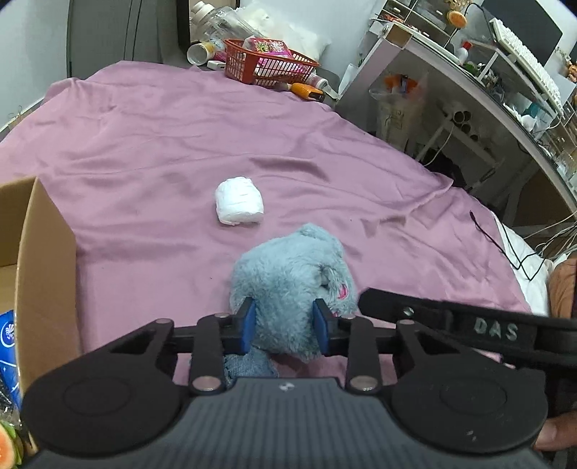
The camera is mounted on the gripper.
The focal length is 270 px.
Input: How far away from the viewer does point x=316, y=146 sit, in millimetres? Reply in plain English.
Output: The depth of point x=316, y=146 is 366 mm.
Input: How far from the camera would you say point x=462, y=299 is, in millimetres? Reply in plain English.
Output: Measured from the camera, point x=462, y=299 is 304 mm away.
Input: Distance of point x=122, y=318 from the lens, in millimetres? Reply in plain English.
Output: From where the picture was taken, point x=122, y=318 is about 174 mm away.
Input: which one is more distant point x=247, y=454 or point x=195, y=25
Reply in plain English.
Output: Comparing point x=195, y=25 and point x=247, y=454, the more distant object is point x=195, y=25.
